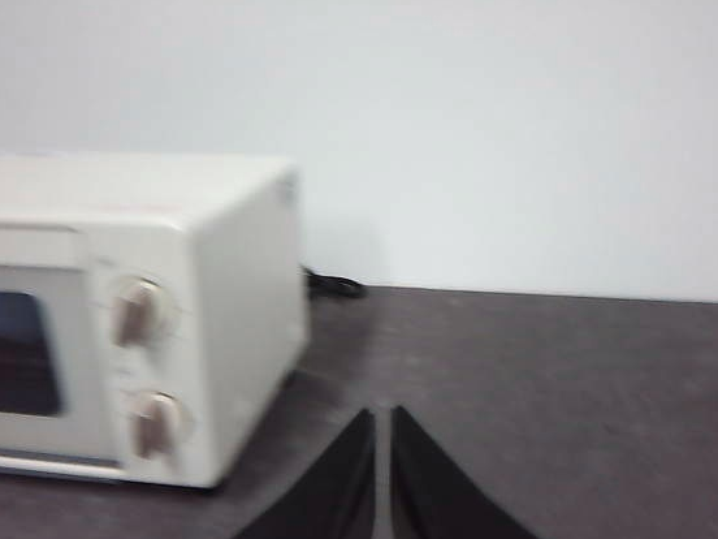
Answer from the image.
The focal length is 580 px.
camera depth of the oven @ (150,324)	33.9cm
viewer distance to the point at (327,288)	75.1cm
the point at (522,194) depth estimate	69.3cm
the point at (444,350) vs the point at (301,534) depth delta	52.6cm
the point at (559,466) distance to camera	42.9cm
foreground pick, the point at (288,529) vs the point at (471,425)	the point at (288,529)
